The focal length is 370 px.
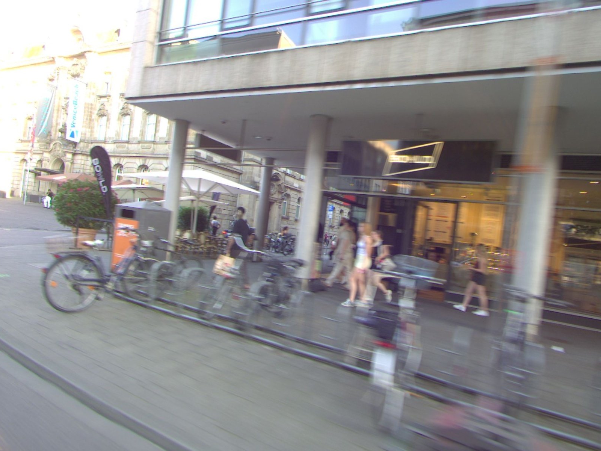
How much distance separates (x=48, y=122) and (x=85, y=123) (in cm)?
615

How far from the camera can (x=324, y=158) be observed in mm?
8178

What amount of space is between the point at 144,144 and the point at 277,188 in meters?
13.8

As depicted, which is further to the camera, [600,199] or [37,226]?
[37,226]

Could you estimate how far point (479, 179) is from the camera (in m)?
6.41

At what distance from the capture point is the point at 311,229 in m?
8.10

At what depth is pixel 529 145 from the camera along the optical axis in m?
2.27

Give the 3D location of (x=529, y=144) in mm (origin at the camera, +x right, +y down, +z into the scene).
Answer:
(1430, -487, 2264)

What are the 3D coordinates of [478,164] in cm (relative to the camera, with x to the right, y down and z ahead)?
(316, -104, 646)

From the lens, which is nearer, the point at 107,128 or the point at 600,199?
the point at 600,199

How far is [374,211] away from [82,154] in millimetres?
38801

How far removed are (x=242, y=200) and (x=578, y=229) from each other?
3059 cm

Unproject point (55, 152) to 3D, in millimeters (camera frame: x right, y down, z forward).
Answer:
(-27011, -7751, 42470)

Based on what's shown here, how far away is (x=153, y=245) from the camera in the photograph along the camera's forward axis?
19.2 feet

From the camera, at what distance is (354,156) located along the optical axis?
7.66 m

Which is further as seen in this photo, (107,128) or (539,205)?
(107,128)

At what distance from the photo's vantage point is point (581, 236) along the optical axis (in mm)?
11571

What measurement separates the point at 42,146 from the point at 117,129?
44.2ft

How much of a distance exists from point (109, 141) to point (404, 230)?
3803cm

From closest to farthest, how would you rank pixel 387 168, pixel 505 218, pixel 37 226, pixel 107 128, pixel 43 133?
pixel 387 168 < pixel 505 218 < pixel 37 226 < pixel 107 128 < pixel 43 133

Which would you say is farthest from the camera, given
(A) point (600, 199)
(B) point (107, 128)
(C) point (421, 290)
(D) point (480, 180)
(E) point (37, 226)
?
(B) point (107, 128)

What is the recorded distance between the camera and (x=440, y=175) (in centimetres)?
674

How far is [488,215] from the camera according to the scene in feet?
42.5
